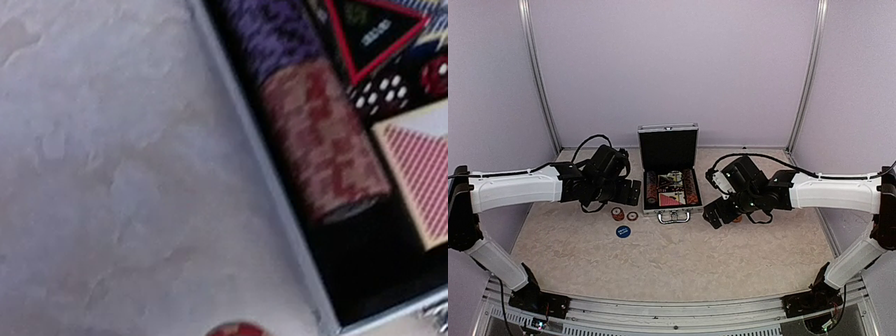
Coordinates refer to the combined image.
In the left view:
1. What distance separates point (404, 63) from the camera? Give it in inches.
10.5
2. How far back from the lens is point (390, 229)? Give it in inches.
9.2
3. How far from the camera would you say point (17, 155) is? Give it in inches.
10.9
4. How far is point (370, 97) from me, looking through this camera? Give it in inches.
10.1
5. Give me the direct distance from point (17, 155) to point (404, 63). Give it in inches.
8.3
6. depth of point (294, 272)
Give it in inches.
9.9
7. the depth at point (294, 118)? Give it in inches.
9.2
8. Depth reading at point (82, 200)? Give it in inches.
10.5
